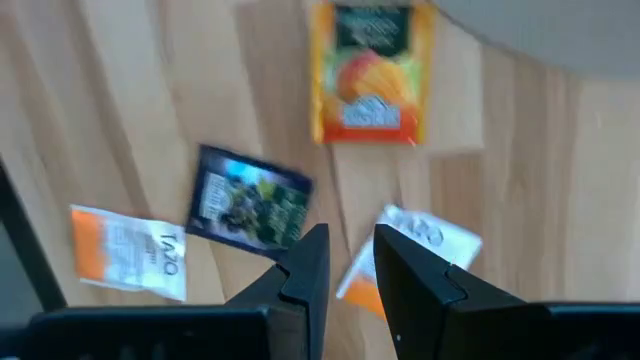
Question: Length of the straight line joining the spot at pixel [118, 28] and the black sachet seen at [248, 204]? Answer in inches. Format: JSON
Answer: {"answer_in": 5.0}

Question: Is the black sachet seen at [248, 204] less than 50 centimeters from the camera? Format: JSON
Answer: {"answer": true}

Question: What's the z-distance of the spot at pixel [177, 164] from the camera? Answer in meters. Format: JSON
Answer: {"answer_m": 0.209}

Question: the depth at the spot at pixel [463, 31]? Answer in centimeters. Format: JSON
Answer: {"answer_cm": 17.3}

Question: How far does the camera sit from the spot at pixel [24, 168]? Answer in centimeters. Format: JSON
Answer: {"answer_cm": 21.8}

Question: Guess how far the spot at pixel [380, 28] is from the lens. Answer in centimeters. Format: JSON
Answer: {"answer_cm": 17.3}

